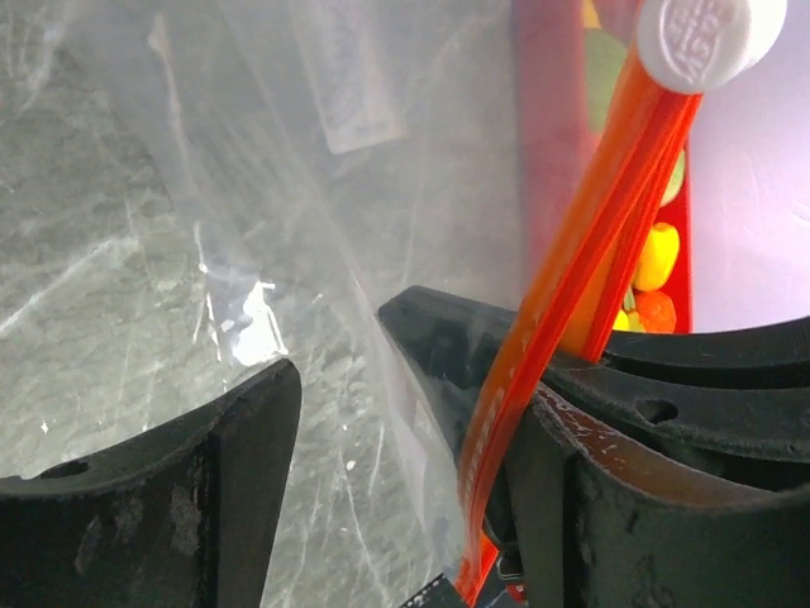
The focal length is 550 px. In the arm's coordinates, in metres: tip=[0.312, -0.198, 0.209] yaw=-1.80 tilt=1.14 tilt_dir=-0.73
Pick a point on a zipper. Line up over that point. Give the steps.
Zipper: pixel (567, 279)
Going straight down, the gripper lands at: (131, 347)
Offset right in the picture ≈ -0.007 m (measured in the arm's xy plane; from this camera angle, the point appears right of the landing spot)
Offset up in the picture ≈ 0.021 m
Picture right, in the arm's axes = (cos(yaw), sin(yaw)) = (cos(-1.80), sin(-1.80)) = (-0.227, -0.974)
Picture up, in the arm's axes = (-sin(yaw), cos(yaw)) = (0.974, -0.227)
Move = offset right × picture right + offset up × picture up = -0.007 × (-0.227, -0.974) + 0.021 × (0.974, -0.227) = (0.022, 0.002) m
New position = tip + move = (0.312, -0.198) + (0.022, 0.002) = (0.334, -0.196) m
Distance to move = √(0.022² + 0.002²) = 0.022 m
Lined up before the move (within 0.02 m)? 0.022 ≥ 0.02, so no
